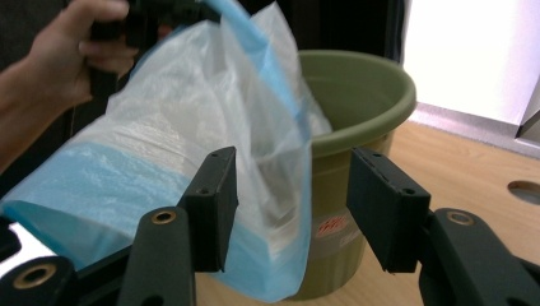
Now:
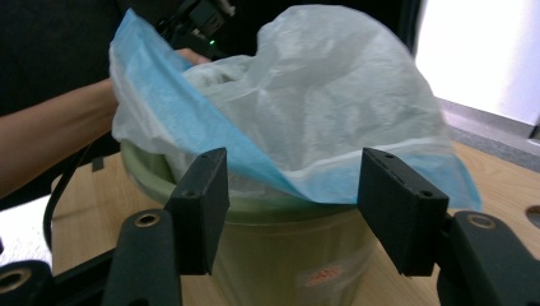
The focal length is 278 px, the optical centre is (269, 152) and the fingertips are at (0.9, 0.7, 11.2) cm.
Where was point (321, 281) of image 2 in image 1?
[329, 232]
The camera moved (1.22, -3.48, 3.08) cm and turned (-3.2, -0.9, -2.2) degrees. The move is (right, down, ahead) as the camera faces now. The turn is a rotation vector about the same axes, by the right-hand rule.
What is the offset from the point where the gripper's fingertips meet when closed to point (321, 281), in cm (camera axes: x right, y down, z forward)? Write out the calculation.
In image 1: (329, 232)
Lens distortion: small
Without the rotation = (329, 232) rotated by (3.2, 0.9, 2.2) degrees = (330, 218)
Shift in y = 218 − 281 = -63 px
Pixels from centre = 218 − 152 = 66 px
Depth = (focal length × move down − pixels from centre × move ahead) ÷ shift = (278 × (-3.48) − 66 × 3.08) ÷ (-63) = (-967.44 − 203.28) ÷ (-63) = -1170.72 ÷ (-63) = 18.6 cm
Right of the camera = (x − centre x) × depth ÷ focal length = (321 − 269) × 18.6 ÷ 278 = 3.5 cm
Down from the camera = (y − centre y) × depth ÷ focal length = (281 − 152) × 18.6 ÷ 278 = 8.6 cm
From the fingertips = (right, down, depth) − fingertips = (3.5, 8.6, 18.6) − (0.9, 0.7, 11.2) = (2.6, 7.9, 7.4) cm
Between the fingers? no
